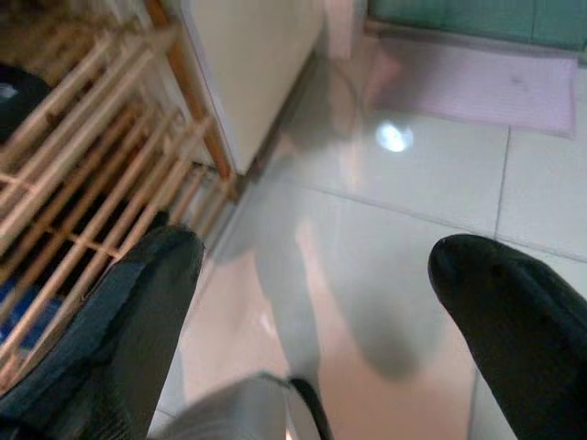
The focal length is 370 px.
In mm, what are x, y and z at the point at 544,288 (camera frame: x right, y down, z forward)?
(46, 13, 67)

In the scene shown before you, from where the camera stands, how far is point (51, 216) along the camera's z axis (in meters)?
0.45

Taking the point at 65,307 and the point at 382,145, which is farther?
the point at 382,145

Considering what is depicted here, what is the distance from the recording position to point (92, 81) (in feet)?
1.53

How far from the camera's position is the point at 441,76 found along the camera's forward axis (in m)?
0.97

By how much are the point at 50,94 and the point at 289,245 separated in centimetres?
50.0

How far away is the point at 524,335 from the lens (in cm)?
6.9

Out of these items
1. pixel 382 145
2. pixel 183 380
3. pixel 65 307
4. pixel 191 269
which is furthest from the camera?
pixel 382 145

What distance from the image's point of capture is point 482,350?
0.272ft

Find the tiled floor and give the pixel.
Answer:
(413,238)

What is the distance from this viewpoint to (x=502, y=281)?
7.3 cm

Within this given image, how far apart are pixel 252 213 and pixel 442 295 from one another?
0.75 meters

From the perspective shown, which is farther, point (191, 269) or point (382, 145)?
point (382, 145)

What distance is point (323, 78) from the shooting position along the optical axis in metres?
1.00

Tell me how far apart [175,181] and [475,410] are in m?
0.63

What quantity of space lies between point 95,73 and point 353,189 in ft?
1.82

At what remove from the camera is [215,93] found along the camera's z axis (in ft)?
1.96

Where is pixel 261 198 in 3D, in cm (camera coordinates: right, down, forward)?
(-7.0, -3.9, 85.4)
